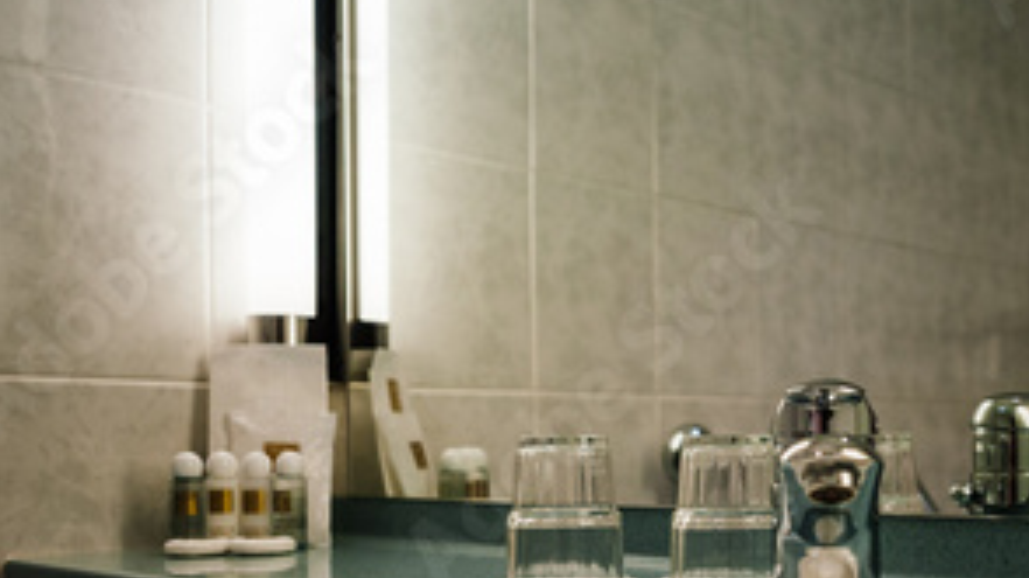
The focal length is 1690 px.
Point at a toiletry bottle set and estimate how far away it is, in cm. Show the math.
Location: (236, 506)
Endpoints: (169, 513), (306, 495)
Span in pixels = sqrt((306 - 169)**2 + (513 - 495)**2) = 138 px
True span ~ 10.5 cm
Depth = focal length * true span / span in pixels = 1690 * 10.5 / 138 = 128.6 cm
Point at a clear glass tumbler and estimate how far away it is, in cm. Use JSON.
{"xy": [565, 516], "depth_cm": 103.8}
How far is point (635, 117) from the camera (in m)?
1.309
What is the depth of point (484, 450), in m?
1.394
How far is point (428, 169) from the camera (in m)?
1.457
